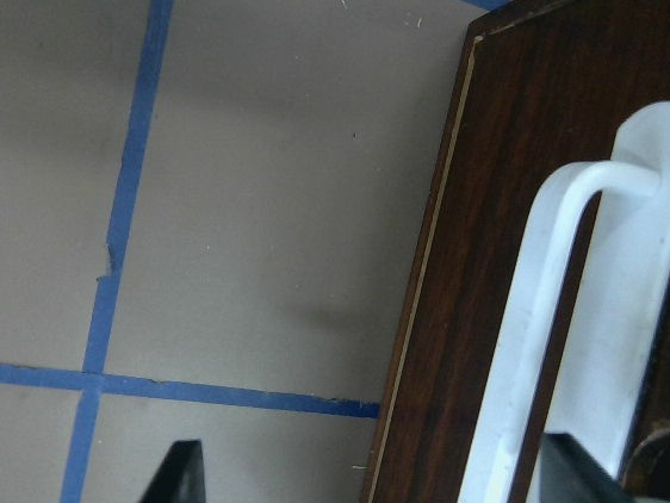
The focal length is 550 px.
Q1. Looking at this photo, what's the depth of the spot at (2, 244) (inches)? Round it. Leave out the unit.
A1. 10

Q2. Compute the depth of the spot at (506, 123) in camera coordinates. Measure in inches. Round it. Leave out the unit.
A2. 10

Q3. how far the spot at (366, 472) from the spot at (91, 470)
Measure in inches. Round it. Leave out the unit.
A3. 6

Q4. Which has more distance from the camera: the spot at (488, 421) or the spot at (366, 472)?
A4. spot at (366, 472)

